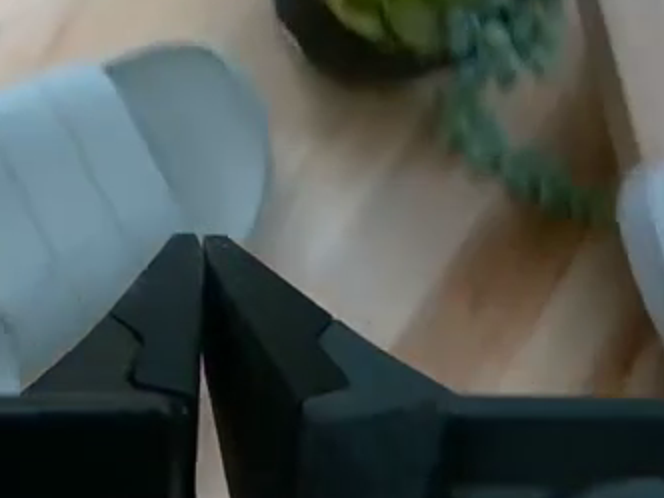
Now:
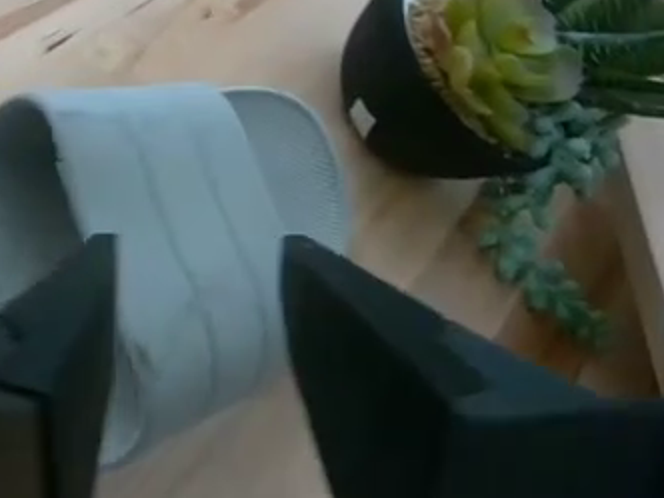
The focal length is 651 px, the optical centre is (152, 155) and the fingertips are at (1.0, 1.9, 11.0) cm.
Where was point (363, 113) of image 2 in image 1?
[291, 38]
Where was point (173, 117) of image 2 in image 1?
[41, 111]
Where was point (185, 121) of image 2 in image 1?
[54, 112]
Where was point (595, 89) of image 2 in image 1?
out of view
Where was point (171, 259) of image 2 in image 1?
[37, 243]
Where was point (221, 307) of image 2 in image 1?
[88, 271]
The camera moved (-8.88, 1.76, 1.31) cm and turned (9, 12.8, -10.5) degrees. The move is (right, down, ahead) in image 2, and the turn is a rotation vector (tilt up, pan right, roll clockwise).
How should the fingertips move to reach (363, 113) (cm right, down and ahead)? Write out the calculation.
Match in image 1: (291, 38)
Lens distortion: small
Corrected for the turn = (291, 38) rotated by (-9, -12.8, 10.5) degrees = (152, 156)
Parallax in x = 152 - 363 = -211 px
Pixels from centre = 152 - 152 = 0 px
Depth = (focal length · move right - pixels from centre · move ahead) / parallax = (651 · (-8.88) - 0 · 1.31) / (-211) = (-5780.88 - 0) / (-211) = -5780.88 / (-211) = 27.4 cm
Right of the camera = (x - centre x) · depth / focal length = (363 - 152) · 27.4 / 651 = 8.9 cm
Down from the camera = (y - centre y) · depth / focal length = (113 - 155) · 27.4 / 651 = -1.8 cm
Offset = (right, down, depth) - fingertips = (8.9, -1.8, 27.4) - (1.0, 1.9, 11.0) = (7.9, -3.7, 16.4) cm
Between the fingers? no
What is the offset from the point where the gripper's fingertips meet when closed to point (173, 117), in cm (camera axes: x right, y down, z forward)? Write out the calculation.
Match in image 1: (41, 111)
Lens distortion: small
Corrected for the turn = (41, 111) rotated by (-9, -12.8, 10.5) degrees = (-115, 179)
Parallax in x = -115 - 173 = -288 px
Pixels from centre = -115 - 152 = -267 px
Depth = (focal length · move right - pixels from centre · move ahead) / parallax = (651 · (-8.88) - (-267) · 1.31) / (-288) = (-5780.88 - (-349.77)) / (-288) = -5431.11 / (-288) = 18.9 cm
Right of the camera = (x - centre x) · depth / focal length = (173 - 152) · 18.9 / 651 = 0.6 cm
Down from the camera = (y - centre y) · depth / focal length = (117 - 155) · 18.9 / 651 = -1.1 cm
Offset = (right, down, depth) - fingertips = (0.6, -1.1, 18.9) - (1.0, 1.9, 11.0) = (-0.4, -3.0, 7.9) cm
Between the fingers? no
